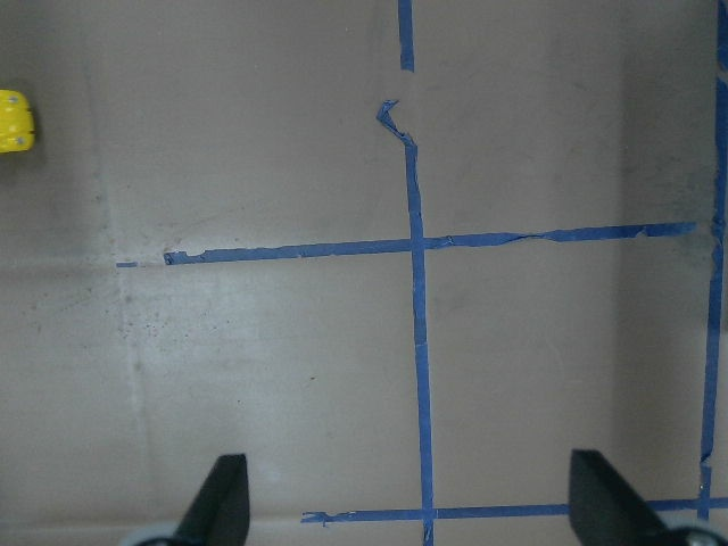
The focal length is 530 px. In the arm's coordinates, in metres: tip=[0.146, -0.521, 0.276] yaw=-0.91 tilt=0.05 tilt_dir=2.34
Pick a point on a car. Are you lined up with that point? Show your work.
Car: pixel (16, 116)
Spot straight below the gripper: (399, 309)
Error right in the image ≈ -0.296 m
Error up in the image ≈ 0.158 m
Image right, in the arm's axes = (cos(yaw), sin(yaw)) = (cos(-0.91), sin(-0.91)) = (0.614, -0.790)
Image up, in the arm's axes = (-sin(yaw), cos(yaw)) = (0.790, 0.614)
Move = error right × image right + error up × image up = -0.296 × (0.614, -0.790) + 0.158 × (0.790, 0.614) = (-0.057, 0.331) m
Goal = tip + move = (0.146, -0.521) + (-0.057, 0.331) = (0.089, -0.190) m
Length of the move = √((-0.057)² + 0.331²) = 0.336 m
Lined up (within 0.02 m)? 0.336 ≥ 0.02, so no
